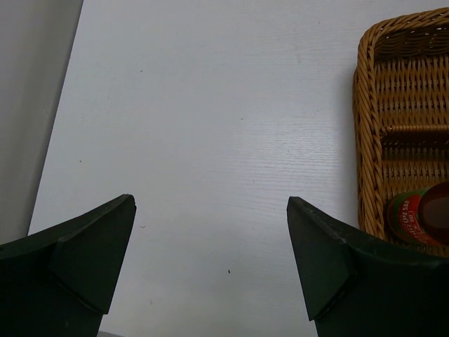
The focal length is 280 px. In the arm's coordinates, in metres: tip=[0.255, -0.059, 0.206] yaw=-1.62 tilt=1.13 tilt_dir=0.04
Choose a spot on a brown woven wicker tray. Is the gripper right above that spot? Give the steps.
Brown woven wicker tray: pixel (401, 77)
Going straight down, the gripper lands at: (244, 223)
Error right in the picture ≈ 0.193 m
Error up in the picture ≈ 0.168 m
Picture right, in the arm's axes = (cos(yaw), sin(yaw)) = (cos(-1.62), sin(-1.62)) = (-0.049, -0.999)
Picture up, in the arm's axes = (-sin(yaw), cos(yaw)) = (0.999, -0.049)
Move = error right × picture right + error up × picture up = 0.193 × (-0.049, -0.999) + 0.168 × (0.999, -0.049) = (0.158, -0.201) m
Goal = tip + move = (0.255, -0.059) + (0.158, -0.201) = (0.413, -0.260) m
Distance to move = √(0.158² + (-0.201)²) = 0.256 m
Lined up (within 0.02 m)? 0.256 ≥ 0.02, so no
